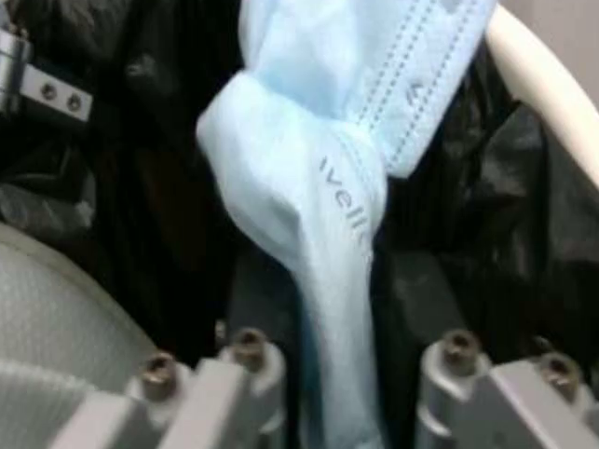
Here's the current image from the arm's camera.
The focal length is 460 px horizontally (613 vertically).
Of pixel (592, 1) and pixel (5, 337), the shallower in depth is pixel (5, 337).
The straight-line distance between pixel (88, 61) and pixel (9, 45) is one inch.
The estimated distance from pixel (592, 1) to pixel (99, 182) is thirty-two inches.
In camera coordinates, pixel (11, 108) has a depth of seven inches.
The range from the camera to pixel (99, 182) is eight inches.
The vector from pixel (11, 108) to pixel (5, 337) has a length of three inches.
